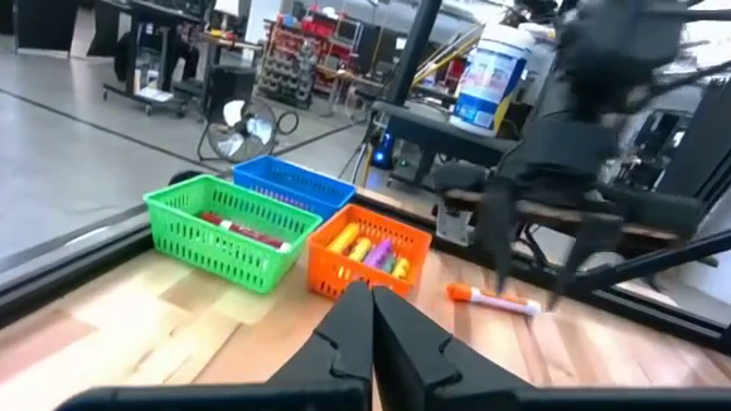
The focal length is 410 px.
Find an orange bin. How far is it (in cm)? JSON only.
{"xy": [335, 270], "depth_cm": 39.5}
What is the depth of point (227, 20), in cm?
406.9
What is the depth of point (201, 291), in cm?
36.9
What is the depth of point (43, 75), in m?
3.922
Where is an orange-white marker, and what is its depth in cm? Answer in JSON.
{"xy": [464, 294], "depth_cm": 48.5}
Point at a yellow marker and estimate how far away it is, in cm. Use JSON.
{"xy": [347, 237], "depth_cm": 48.1}
